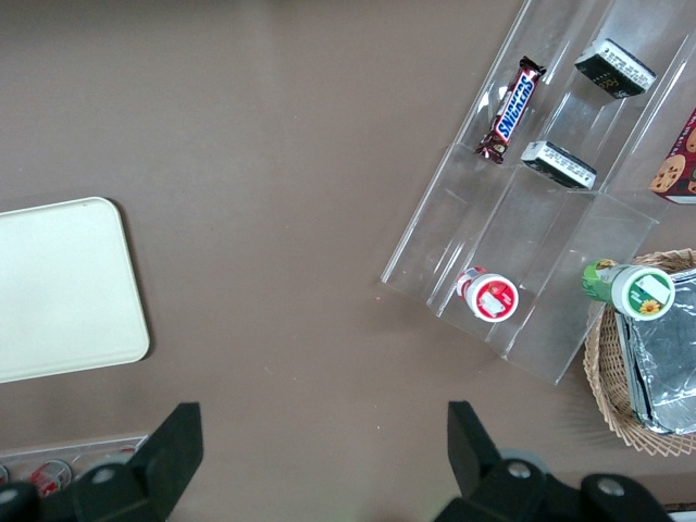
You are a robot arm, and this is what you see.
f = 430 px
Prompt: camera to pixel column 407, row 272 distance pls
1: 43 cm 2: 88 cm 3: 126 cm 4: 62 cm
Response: 4

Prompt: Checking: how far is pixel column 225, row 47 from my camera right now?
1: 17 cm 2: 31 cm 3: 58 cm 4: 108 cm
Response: 3

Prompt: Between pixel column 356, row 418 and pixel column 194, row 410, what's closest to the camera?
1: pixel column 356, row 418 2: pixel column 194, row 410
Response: 2

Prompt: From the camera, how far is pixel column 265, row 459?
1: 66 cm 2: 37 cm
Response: 1

